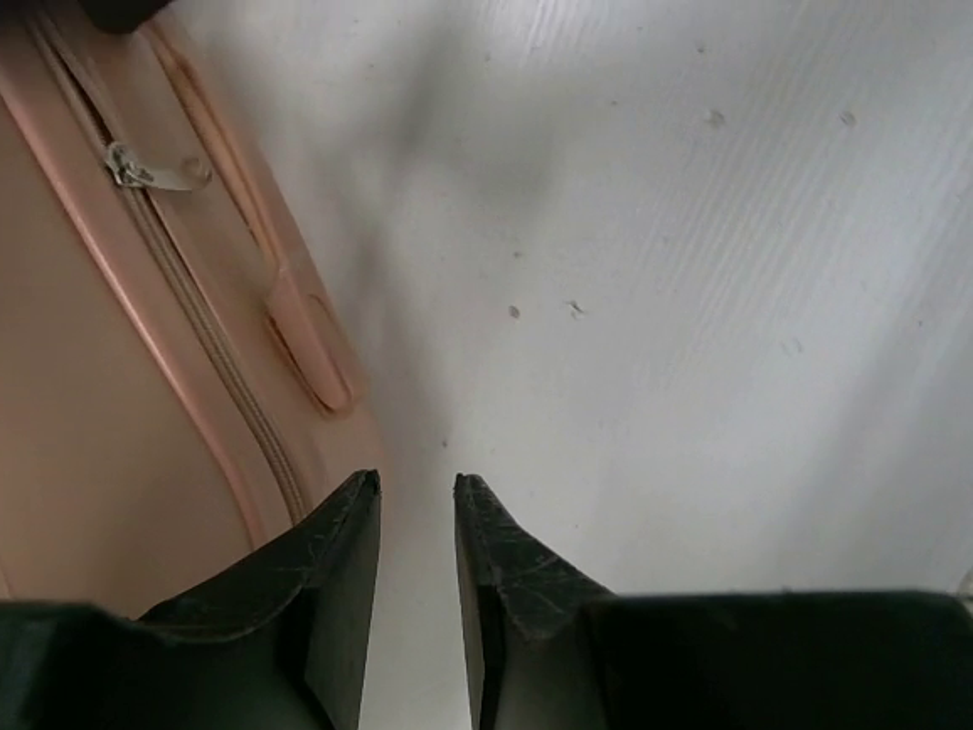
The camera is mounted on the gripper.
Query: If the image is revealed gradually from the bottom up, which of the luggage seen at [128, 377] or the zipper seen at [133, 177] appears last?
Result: The zipper.
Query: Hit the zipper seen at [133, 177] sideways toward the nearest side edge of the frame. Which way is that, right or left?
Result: Left.
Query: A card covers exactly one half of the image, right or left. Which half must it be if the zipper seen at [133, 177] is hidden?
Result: Left.
